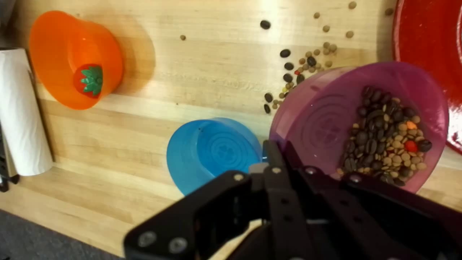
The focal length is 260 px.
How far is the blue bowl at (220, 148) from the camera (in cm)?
32.2
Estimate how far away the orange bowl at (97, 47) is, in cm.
29.1
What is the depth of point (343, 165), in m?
0.210
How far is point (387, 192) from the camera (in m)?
0.109
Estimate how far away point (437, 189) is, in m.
0.262
